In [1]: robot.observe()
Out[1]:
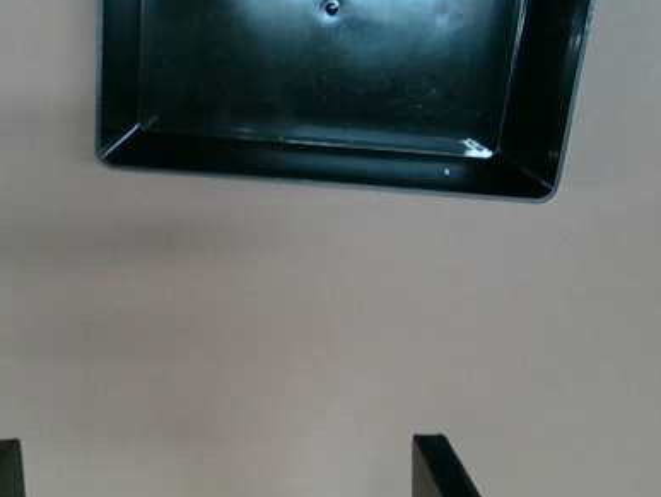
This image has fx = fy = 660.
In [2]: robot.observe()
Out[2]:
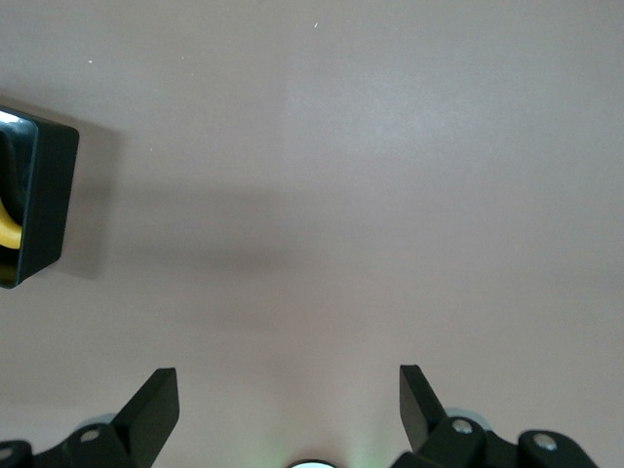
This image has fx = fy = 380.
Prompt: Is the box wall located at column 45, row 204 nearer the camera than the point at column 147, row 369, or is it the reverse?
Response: The box wall located at column 45, row 204.

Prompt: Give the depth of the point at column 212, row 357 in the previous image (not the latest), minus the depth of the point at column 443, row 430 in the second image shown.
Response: 50.5 centimeters.

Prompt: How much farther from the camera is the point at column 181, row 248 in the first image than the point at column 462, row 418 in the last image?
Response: 46.2 centimeters.

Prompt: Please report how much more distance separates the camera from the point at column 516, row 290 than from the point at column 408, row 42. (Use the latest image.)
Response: 8.0 centimeters.

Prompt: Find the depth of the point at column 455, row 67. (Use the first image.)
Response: 53.8 centimeters.

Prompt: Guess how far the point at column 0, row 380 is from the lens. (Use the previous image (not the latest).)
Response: 60.2 centimeters.

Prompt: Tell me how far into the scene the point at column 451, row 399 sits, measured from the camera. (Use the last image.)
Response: 66.5 centimeters.

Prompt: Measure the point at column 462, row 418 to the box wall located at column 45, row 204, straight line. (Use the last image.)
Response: 60.9 centimeters.

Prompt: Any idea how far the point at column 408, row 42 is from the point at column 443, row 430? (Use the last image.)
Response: 54.9 centimeters.

